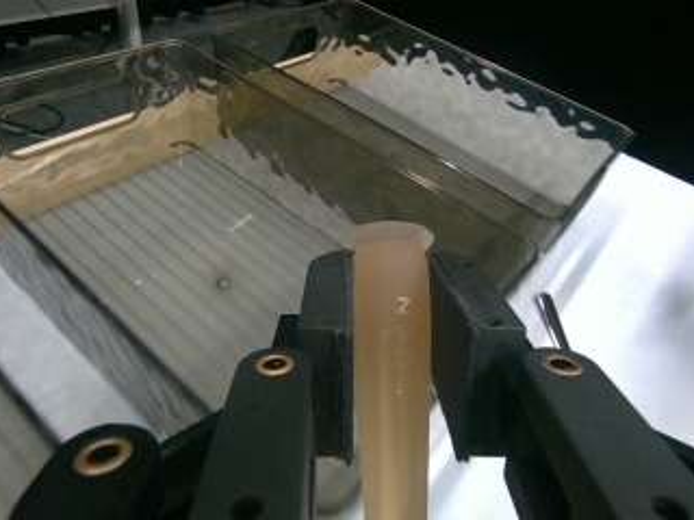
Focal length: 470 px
Of the point at <237, 98> and the point at <319, 24>, the more remote from the camera is the point at <319, 24>.
The vector from the point at <241, 98> to the point at <222, 367> has a length of sixteen centimetres.
The point at <241, 24> sits thirty-four centimetres from the camera.
Between the point at <241, 24> and the point at <237, 98>, the distance is nine centimetres.
The photo places the point at <103, 347> at a depth of nineteen centimetres.
Looking through the camera, the point at <94, 215> is about twenty-eight centimetres away.
